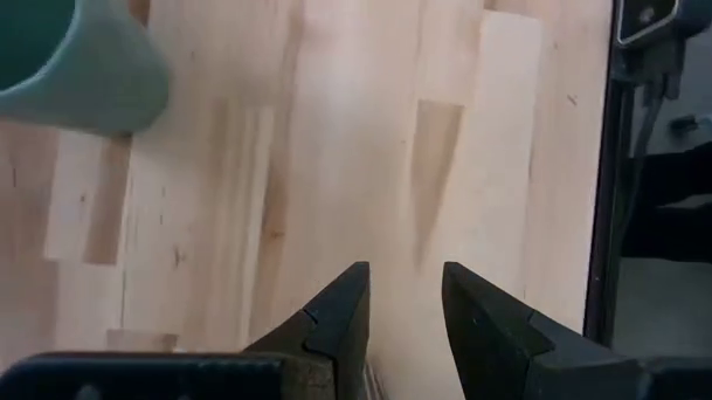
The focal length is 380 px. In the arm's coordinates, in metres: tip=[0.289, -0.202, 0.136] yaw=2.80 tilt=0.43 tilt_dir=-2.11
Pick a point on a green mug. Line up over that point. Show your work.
Green mug: pixel (84, 75)
Going straight down, the gripper lands at: (373, 258)
Offset right in the picture ≈ -0.135 m
Offset up in the picture ≈ 0.086 m
Picture right, in the arm's axes = (cos(yaw), sin(yaw)) = (cos(2.80), sin(2.80)) = (-0.942, 0.335)
Picture up, in the arm's axes = (-sin(yaw), cos(yaw)) = (-0.335, -0.942)
Move = offset right × picture right + offset up × picture up = -0.135 × (-0.942, 0.335) + 0.086 × (-0.335, -0.942) = (0.098, -0.126) m
Target = tip + move = (0.289, -0.202) + (0.098, -0.126) = (0.387, -0.328) m
Length of the move = √(0.098² + (-0.126)²) = 0.160 m
Lined up before the move (within 0.02 m)? 0.160 ≥ 0.02, so no
